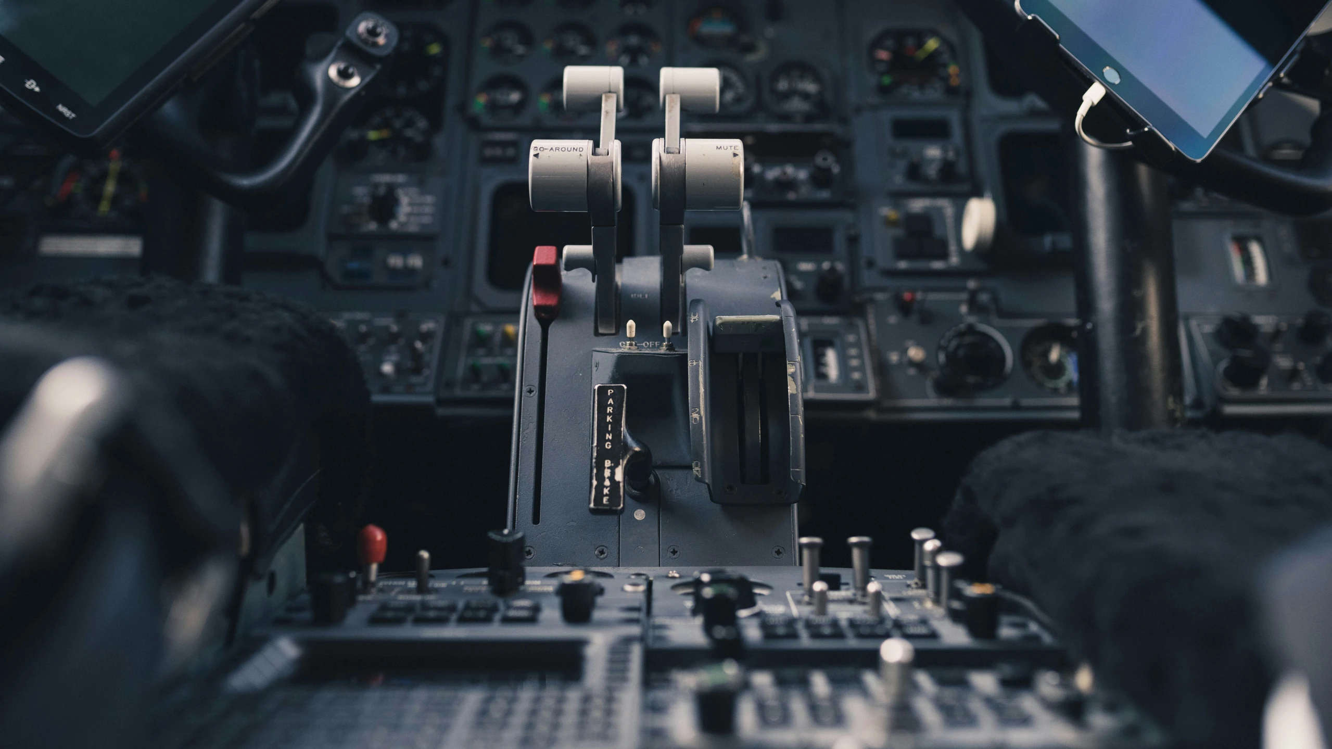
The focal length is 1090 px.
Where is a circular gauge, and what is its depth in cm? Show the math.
Position in the image: (99, 191)
Edges: (47, 198), (147, 184)
Apparent size = sqrt((147 - 47)^2 + (198 - 184)^2) = 101 px
Actual size: about 9.2 cm
Distance from the camera = focal length * actual size / apparent size = 1090 * 9.2 / 101 = 99.3 cm
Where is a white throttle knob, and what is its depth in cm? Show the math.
Position in the image: (706, 174)
Edges: (653, 165), (744, 179)
Apparent size = sqrt((744 - 653)^2 + (179 - 165)^2) = 92 px
Actual size: about 4.7 cm
Distance from the camera = focal length * actual size / apparent size = 1090 * 4.7 / 92 = 55.7 cm
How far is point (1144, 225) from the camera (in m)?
0.706
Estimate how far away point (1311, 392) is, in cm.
90.3
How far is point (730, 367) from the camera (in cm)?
61.4
